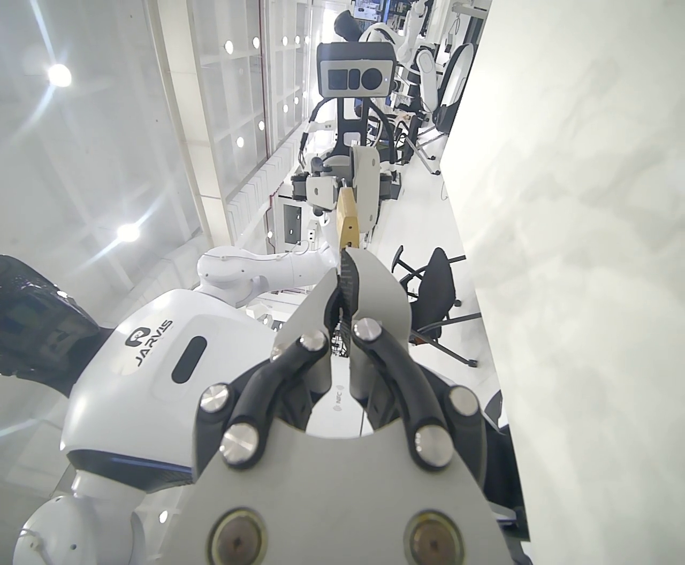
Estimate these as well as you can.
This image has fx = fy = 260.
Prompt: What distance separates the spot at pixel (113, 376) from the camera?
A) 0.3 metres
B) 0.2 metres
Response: A

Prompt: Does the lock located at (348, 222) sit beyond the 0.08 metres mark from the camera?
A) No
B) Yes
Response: B

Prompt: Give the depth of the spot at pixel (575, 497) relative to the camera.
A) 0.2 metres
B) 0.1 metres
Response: A

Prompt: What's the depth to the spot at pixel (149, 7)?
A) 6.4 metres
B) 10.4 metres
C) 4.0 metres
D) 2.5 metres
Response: D

